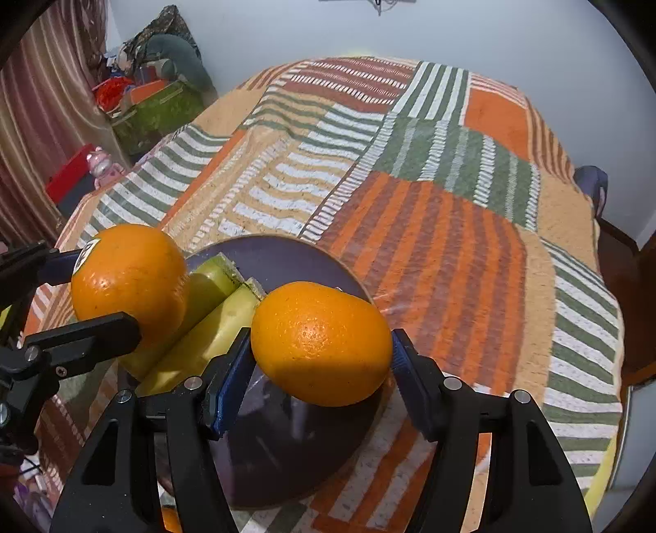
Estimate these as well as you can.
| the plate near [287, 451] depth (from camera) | 11.2 centimetres |
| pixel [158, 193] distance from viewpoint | 27.8 centimetres |
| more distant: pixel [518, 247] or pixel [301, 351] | Pixel [518, 247] |
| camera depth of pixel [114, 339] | 6.9 centimetres |
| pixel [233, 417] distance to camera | 7.3 centimetres |
